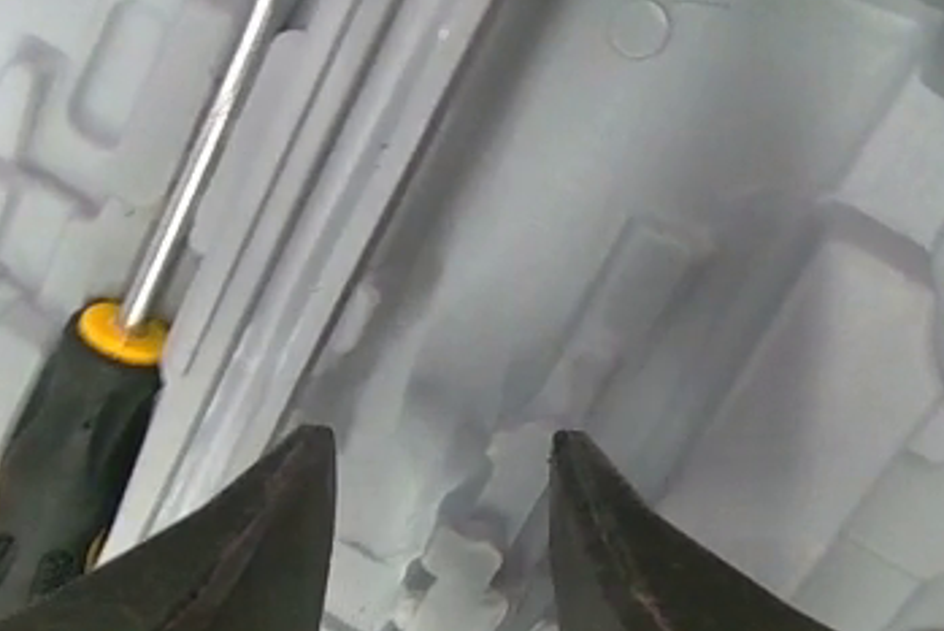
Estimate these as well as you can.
Query: To get the screwdriver near column 68, row 459 more centred, should the arm rotate the camera a bit right?
Result: no
Query: From the camera's own point of view, is the case near column 674, row 142 toward its right or left?
Result: right
Query: To move the screwdriver near column 68, row 459 to the centre of the picture, should it be slid left or right?
Result: right
